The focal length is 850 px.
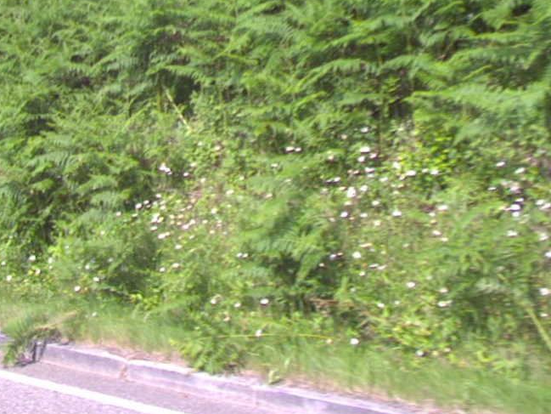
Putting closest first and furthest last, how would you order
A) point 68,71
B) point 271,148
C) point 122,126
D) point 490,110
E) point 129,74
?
point 490,110 → point 271,148 → point 122,126 → point 68,71 → point 129,74

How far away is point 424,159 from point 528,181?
750 millimetres

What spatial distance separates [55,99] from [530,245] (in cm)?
448

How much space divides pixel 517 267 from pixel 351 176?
1.80 metres

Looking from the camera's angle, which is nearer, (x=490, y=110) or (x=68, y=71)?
(x=490, y=110)

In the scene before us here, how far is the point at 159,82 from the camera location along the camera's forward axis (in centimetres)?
861

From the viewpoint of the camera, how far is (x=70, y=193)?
789cm

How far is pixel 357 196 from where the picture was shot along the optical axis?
6.55 meters

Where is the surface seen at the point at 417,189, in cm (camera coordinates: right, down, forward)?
(97, -14, 652)

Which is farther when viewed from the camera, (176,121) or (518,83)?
(176,121)

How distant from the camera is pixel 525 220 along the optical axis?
558 cm

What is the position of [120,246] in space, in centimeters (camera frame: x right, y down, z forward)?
(-121, 32, 666)

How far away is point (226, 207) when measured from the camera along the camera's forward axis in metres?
6.99

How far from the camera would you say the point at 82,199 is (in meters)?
8.01

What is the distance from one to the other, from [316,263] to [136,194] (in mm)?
2258

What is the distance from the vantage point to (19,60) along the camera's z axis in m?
9.10

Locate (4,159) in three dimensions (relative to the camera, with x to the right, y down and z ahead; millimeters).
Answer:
(-2539, -424, 7754)

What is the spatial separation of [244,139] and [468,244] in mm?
2086

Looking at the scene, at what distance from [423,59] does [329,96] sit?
2.46 ft

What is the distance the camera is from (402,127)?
7.12 meters

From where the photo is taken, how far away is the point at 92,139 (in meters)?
8.47

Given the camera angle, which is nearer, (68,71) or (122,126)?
(122,126)

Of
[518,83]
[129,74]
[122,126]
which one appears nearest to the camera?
[518,83]
